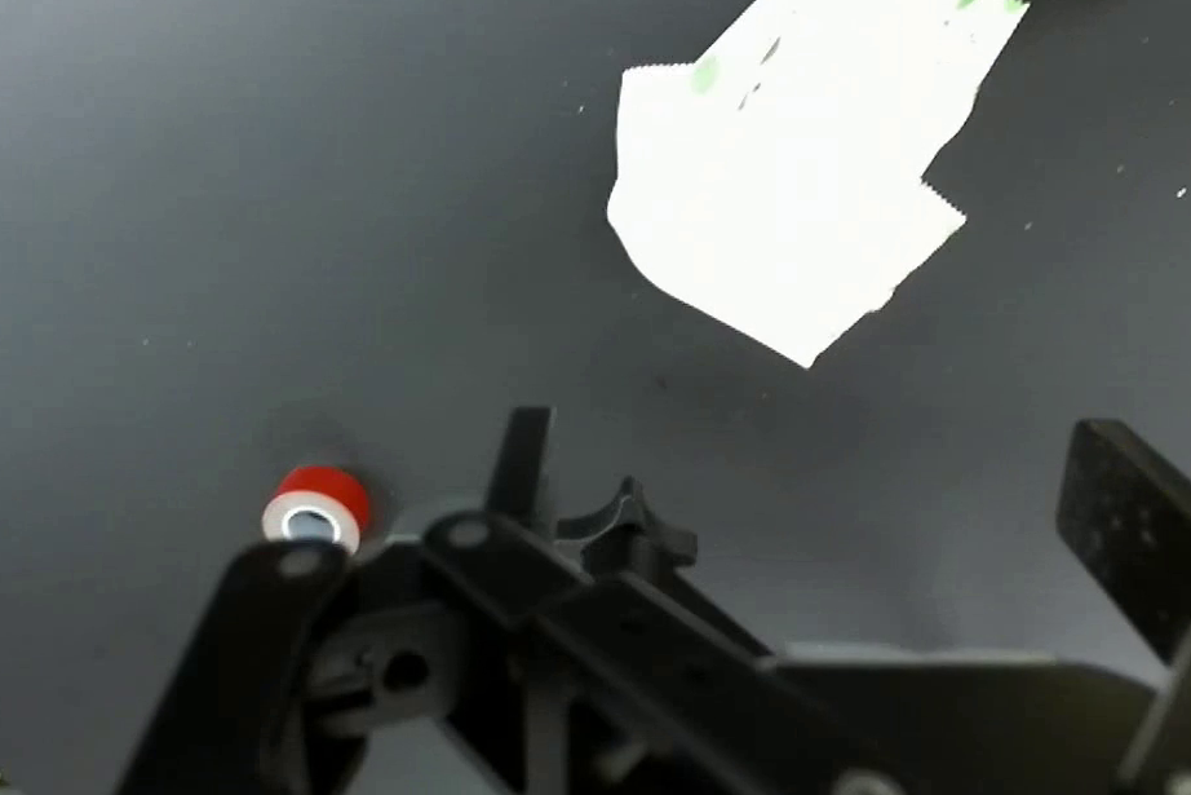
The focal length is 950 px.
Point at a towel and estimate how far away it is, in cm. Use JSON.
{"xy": [800, 155], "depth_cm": 43.1}
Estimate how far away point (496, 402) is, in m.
0.501
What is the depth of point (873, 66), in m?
0.411
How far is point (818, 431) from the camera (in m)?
0.505
